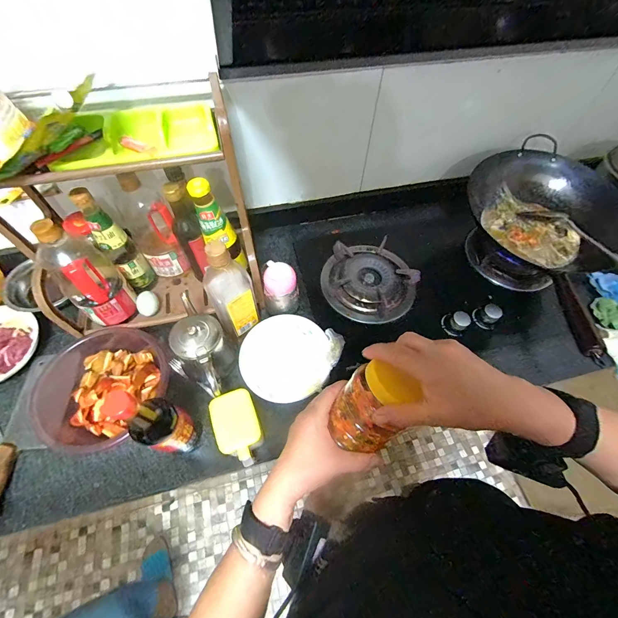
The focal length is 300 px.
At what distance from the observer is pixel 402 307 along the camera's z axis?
72.3cm

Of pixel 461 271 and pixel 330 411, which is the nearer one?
pixel 330 411

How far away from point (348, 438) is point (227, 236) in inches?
17.32

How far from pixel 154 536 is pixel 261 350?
1.024 meters

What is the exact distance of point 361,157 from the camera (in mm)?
768

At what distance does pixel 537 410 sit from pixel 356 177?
2.279 ft

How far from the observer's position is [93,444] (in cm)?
53.8

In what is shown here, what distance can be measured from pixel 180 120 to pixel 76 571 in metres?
1.477

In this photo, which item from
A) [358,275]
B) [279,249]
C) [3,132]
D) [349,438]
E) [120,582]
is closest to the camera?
[349,438]

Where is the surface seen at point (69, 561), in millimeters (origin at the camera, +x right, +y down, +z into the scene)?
(-852, 901, 1086)

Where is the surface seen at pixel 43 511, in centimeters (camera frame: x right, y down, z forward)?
(-44.4, 33.8, 50.9)

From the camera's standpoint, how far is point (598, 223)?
0.725 meters

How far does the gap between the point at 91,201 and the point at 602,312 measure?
3.549 ft

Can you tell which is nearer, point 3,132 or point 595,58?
point 3,132

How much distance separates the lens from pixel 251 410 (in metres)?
0.517

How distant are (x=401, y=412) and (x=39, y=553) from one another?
1545 millimetres

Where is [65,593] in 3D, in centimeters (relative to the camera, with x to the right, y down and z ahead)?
(-82.9, 96.9, 103.9)

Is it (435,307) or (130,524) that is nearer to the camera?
(435,307)

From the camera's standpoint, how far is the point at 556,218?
710 mm

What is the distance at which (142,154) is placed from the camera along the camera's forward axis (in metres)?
0.467

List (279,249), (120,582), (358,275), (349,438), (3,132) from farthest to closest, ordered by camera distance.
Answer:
(120,582)
(279,249)
(358,275)
(3,132)
(349,438)

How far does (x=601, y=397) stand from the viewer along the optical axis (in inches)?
30.55

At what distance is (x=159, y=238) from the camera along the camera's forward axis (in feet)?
2.145
